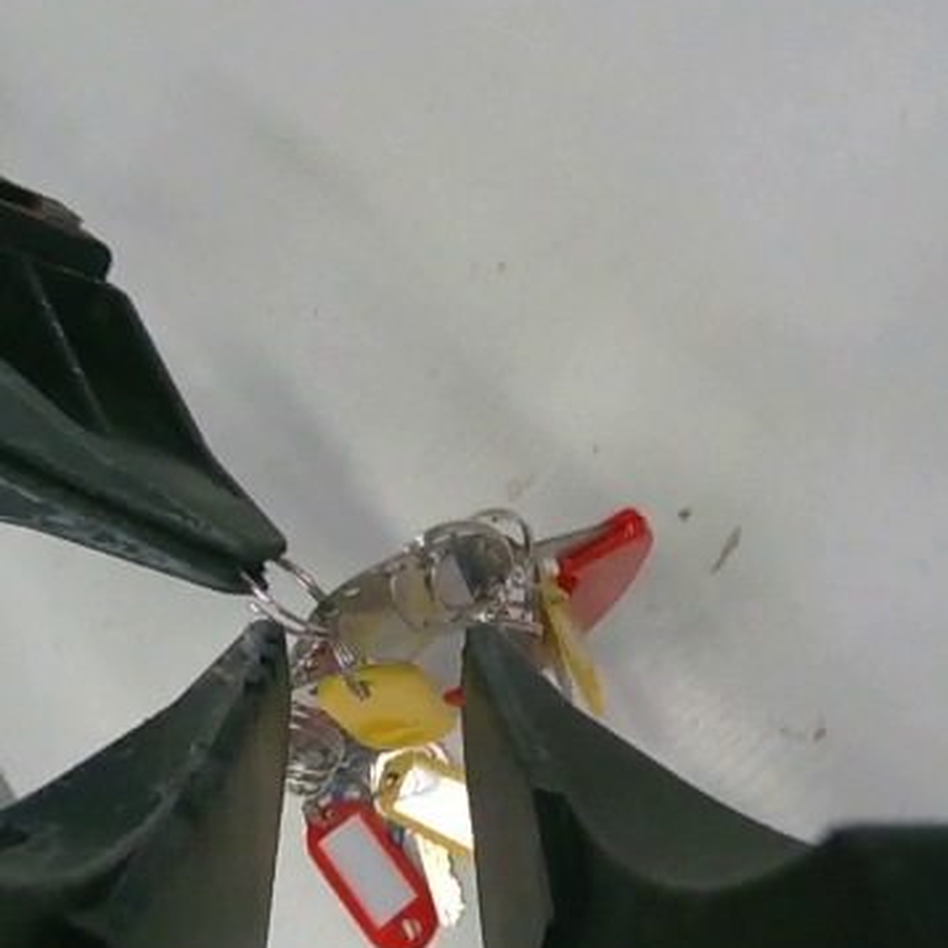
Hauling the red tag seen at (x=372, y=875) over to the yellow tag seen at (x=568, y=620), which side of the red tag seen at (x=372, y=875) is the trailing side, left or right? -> left
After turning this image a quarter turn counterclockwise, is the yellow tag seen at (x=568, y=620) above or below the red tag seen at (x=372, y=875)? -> above
